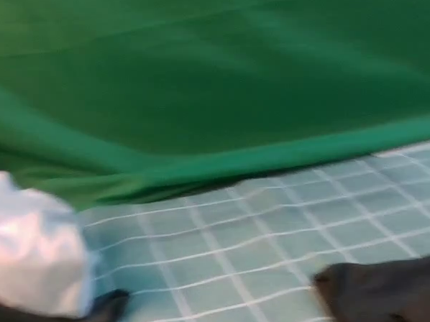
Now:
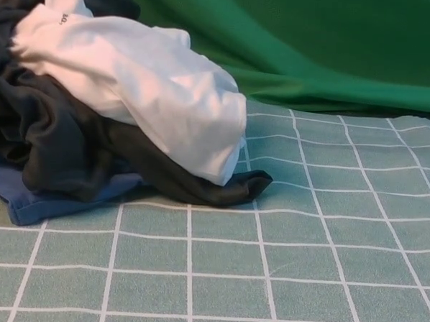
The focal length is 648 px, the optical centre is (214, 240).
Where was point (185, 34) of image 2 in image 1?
[2, 175]
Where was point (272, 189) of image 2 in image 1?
[135, 302]
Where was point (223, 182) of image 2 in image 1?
[82, 313]
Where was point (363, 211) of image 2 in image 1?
[226, 300]
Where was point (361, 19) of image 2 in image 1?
[178, 105]
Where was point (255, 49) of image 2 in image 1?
[85, 157]
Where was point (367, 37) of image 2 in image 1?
[188, 120]
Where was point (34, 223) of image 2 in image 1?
out of view
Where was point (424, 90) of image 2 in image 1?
[256, 153]
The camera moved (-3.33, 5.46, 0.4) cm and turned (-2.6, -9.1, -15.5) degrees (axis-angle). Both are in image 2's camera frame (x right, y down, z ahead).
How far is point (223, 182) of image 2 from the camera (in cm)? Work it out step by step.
Match in image 1: (82, 313)
Lens distortion: small
Corrected for the turn = (82, 313) rotated by (2.6, 9.1, 15.5) degrees = (175, 259)
Disparity in y = 259 - 182 = 77 px
Pixels from centre = 259 - 240 = 19 px
Depth = (focal length * move down - pixels from centre * move ahead) / disparity = (648 * 5.46 - 19 * 0.4) / 77 = (3538.08 - 7.6) / 77 = 3530.48 / 77 = 45.9 cm
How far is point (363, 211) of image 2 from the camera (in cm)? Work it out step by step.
Match in image 1: (226, 300)
Lens distortion: small
Corrected for the turn = (226, 300) rotated by (2.6, 9.1, 15.5) degrees = (316, 286)
Disparity in y = 286 - 211 = 75 px
Pixels from centre = 286 - 240 = 46 px
Depth = (focal length * move down - pixels from centre * move ahead) / disparity = (648 * 5.46 - 46 * 0.4) / 75 = (3538.08 - 18.4) / 75 = 3519.68 / 75 = 46.9 cm
